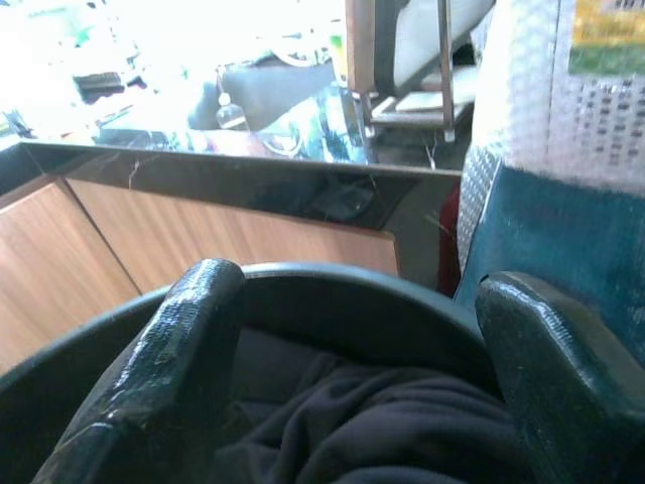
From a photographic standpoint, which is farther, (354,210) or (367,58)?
(354,210)

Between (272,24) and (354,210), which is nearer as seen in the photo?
(354,210)

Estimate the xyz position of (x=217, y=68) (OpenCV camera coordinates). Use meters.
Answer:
(-0.314, -0.508, 1.175)

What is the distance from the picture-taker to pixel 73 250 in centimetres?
104.2

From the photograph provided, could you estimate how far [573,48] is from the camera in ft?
0.647

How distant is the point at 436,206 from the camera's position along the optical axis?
0.454 meters

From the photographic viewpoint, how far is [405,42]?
15.25 inches

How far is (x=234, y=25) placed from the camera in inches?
42.73

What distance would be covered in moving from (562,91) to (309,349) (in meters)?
0.196

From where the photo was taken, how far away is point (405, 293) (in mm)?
186

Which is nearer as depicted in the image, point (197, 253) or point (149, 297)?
point (149, 297)

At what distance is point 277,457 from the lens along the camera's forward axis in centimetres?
17.2

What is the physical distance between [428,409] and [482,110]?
22.2 cm

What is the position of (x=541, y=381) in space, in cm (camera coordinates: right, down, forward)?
(3.9, 2.5, 7.2)

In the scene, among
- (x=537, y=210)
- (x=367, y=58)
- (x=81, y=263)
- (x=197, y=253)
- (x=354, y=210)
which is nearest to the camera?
(x=537, y=210)

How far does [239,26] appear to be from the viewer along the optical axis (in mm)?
1077

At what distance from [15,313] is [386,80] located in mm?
1074

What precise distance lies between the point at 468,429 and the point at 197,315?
0.101 m

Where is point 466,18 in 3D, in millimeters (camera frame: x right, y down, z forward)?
(159, -255, 458)

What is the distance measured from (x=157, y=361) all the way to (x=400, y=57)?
39.5cm

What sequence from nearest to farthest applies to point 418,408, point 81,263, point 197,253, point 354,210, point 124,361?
point 124,361, point 418,408, point 354,210, point 197,253, point 81,263

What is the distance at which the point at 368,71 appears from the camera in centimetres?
41.4

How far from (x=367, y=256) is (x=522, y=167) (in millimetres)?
314
